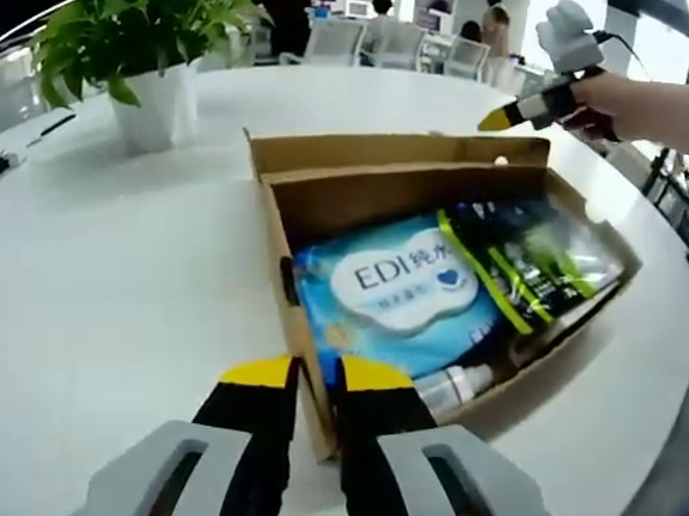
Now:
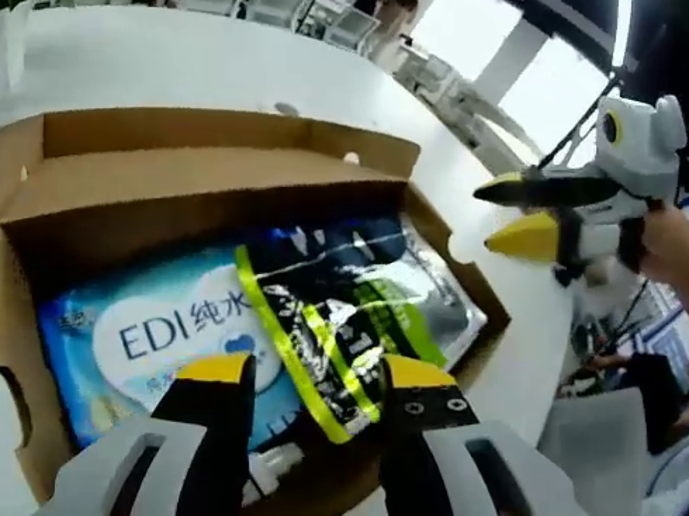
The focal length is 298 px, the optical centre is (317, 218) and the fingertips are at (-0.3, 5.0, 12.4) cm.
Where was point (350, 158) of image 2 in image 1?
[500, 160]
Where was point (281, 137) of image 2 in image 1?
[442, 152]
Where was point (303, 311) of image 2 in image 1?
[491, 254]
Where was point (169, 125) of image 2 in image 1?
[357, 146]
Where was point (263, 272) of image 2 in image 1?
[459, 225]
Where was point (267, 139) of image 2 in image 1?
[432, 155]
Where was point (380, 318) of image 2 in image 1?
[544, 259]
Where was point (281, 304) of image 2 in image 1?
[474, 249]
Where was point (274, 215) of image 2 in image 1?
[455, 195]
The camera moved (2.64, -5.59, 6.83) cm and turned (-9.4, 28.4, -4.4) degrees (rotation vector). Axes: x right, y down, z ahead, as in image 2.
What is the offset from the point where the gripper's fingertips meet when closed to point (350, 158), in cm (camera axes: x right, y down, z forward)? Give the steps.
Match in image 1: (500, 160)
Lens distortion: too large to triangulate
Depth by eye ≈ 31.2 cm
Right of the camera ≈ 3.6 cm
Down from the camera ≈ -6.4 cm
Offset = (right, down, depth) - fingertips = (3.6, -6.4, 31.2) - (-0.3, 5.0, 12.4) = (3.9, -11.4, 18.8) cm
Between the fingers? no
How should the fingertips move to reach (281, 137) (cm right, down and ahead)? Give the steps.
Match in image 1: (442, 152)
Lens distortion: small
Without the rotation = (442, 152) rotated by (9.4, -28.4, 4.4) degrees = (296, 109)
Parallax in y = 109 - 137 = -28 px
Pixels from centre = 109 - 218 = -109 px
Depth = (focal length * move down - pixels from centre * move ahead) / parallax = (298 * (-5.59) - (-109) * 6.83) / (-28) = (-1665.82 - (-744.47)) / (-28) = -921.35 / (-28) = 32.9 cm
Right of the camera ≈ -4.0 cm
Down from the camera ≈ -9.2 cm
Offset = (right, down, depth) - fingertips = (-4.0, -9.2, 32.9) - (-0.3, 5.0, 12.4) = (-3.7, -14.2, 20.5) cm
Between the fingers? no
